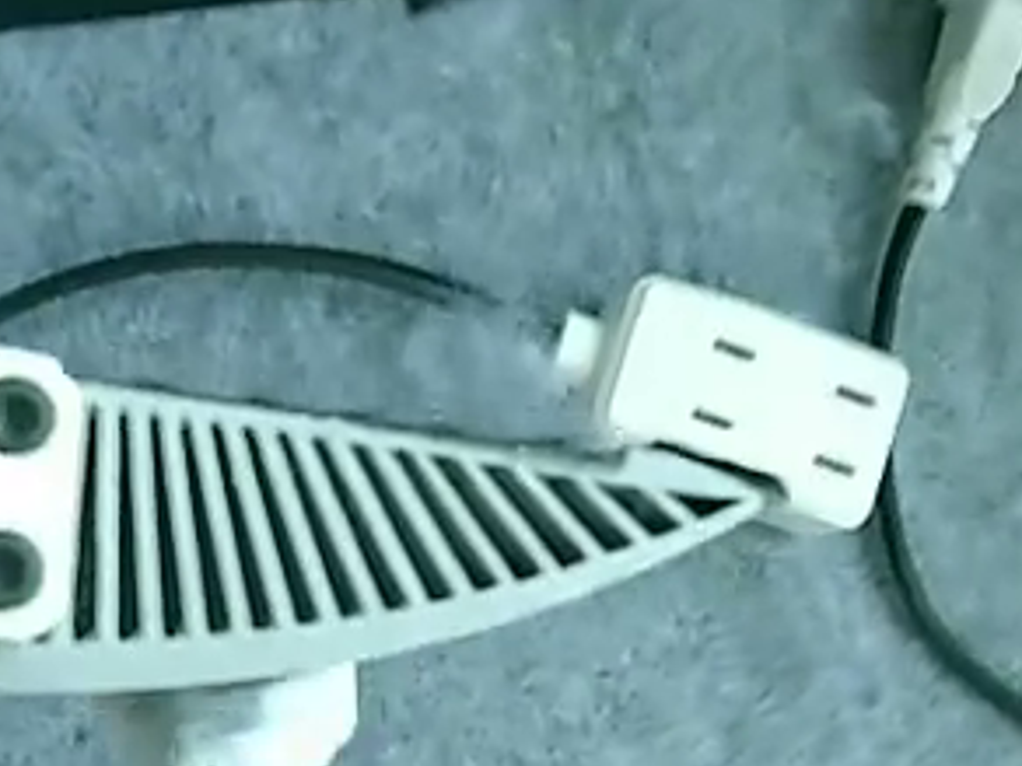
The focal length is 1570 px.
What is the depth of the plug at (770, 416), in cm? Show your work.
Real size ≈ 5.6 cm
Edges: (563, 340), (888, 459)
Size in the image = √((888 - 563)² + (459 - 340)²) = 346 px
Distance = focal length × real size / size in the image = 1570 × 5.6 / 346 = 25.4 cm
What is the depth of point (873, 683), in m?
0.280
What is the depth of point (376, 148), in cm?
25.9
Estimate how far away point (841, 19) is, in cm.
26.7
